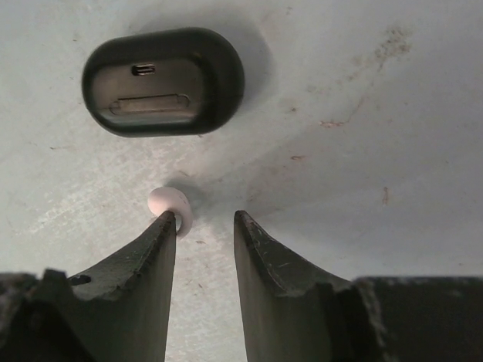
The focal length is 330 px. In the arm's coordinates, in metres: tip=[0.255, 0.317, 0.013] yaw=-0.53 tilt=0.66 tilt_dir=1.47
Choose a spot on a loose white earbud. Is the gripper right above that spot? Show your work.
Loose white earbud: pixel (168, 203)
Going straight down, the gripper lands at: (208, 210)
Gap right in the image ≈ -0.018 m
Gap up in the image ≈ 0.003 m
Image right, in the arm's axes = (cos(yaw), sin(yaw)) = (cos(-0.53), sin(-0.53)) = (0.863, -0.506)
Image up, in the arm's axes = (-sin(yaw), cos(yaw)) = (0.506, 0.863)
Move = gap right × image right + gap up × image up = -0.018 × (0.863, -0.506) + 0.003 × (0.506, 0.863) = (-0.014, 0.012) m
New position = tip + move = (0.255, 0.317) + (-0.014, 0.012) = (0.241, 0.329) m
Distance to move = √((-0.014)² + 0.012²) = 0.018 m
Lined up (within 0.02 m)? 0.018 < 0.02, so yes
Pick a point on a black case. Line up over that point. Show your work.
Black case: pixel (163, 82)
Going straight down, the gripper lands at: (208, 210)
Gap right in the image ≈ -0.009 m
Gap up in the image ≈ 0.059 m
Image right, in the arm's axes = (cos(yaw), sin(yaw)) = (cos(-0.53), sin(-0.53)) = (0.863, -0.506)
Image up, in the arm's axes = (-sin(yaw), cos(yaw)) = (0.506, 0.863)
Move = gap right × image right + gap up × image up = -0.009 × (0.863, -0.506) + 0.059 × (0.506, 0.863) = (0.022, 0.055) m
New position = tip + move = (0.255, 0.317) + (0.022, 0.055) = (0.277, 0.372) m
Distance to move = √(0.022² + 0.055²) = 0.059 m
Lined up before the move (within 0.02 m)? 0.059 ≥ 0.02, so no
